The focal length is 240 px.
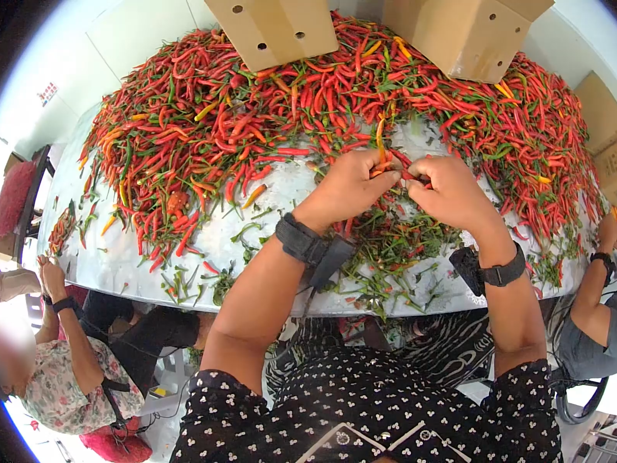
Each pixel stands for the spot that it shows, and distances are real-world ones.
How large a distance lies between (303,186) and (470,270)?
0.878ft

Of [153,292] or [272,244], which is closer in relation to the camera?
[272,244]

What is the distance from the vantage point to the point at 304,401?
213mm

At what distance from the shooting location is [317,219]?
26.3 centimetres

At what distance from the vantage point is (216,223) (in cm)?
36.0

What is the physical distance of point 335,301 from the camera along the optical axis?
1.022ft

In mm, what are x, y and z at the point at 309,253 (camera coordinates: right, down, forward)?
(1, 26, 282)

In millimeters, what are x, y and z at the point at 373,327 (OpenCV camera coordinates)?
(279, 418, 946)

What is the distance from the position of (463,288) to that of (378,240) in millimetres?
162

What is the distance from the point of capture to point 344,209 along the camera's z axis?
25.8 centimetres

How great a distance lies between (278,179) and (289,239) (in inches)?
5.94

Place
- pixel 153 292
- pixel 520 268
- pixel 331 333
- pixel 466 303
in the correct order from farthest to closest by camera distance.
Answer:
pixel 331 333 > pixel 153 292 > pixel 466 303 > pixel 520 268

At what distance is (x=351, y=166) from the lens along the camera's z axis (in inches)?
9.88

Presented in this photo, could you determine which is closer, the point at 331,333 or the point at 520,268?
the point at 520,268

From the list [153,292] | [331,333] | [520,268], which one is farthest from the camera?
[331,333]

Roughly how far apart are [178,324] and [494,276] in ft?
2.76

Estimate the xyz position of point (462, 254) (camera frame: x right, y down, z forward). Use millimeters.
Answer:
(199, 28, 260)

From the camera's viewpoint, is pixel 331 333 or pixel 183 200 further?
pixel 331 333

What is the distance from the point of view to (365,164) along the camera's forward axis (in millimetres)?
253

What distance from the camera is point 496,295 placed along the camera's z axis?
0.21 metres

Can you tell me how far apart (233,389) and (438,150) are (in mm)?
477

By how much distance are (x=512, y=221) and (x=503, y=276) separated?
22.2 centimetres

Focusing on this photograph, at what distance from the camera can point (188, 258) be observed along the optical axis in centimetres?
34.6
